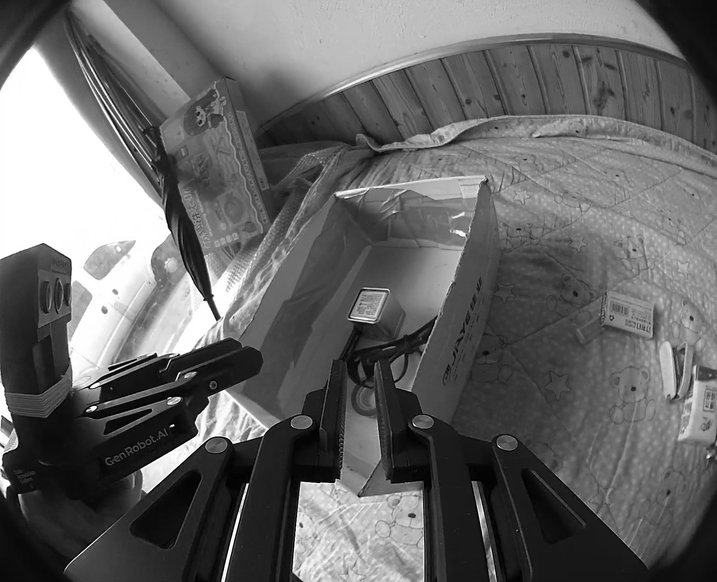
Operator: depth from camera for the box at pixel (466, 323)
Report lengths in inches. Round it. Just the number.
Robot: 9
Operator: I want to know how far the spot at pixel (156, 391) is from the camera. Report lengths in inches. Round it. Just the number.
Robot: 4
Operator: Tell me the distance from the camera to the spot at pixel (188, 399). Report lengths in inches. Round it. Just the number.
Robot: 4
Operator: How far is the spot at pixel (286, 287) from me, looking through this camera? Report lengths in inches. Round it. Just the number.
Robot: 14
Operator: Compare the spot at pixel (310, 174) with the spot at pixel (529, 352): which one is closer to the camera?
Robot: spot at pixel (529, 352)
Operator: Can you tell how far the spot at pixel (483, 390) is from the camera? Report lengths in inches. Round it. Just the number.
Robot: 10
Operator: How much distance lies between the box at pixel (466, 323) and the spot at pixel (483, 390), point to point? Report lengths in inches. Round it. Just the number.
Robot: 3
